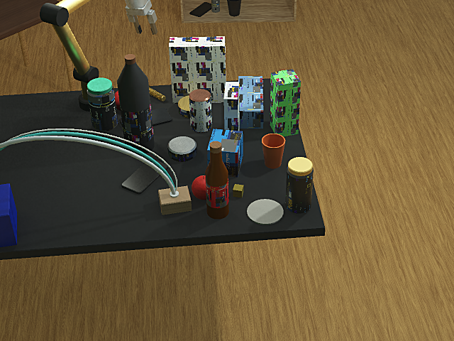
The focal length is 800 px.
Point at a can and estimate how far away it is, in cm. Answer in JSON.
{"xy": [182, 148], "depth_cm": 233.8}
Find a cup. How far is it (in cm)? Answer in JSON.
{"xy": [273, 150], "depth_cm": 226.1}
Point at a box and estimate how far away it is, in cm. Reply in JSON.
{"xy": [250, 101], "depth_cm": 246.2}
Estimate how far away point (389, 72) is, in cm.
379.4
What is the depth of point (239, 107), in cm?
244.0
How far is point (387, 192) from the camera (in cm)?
313.6
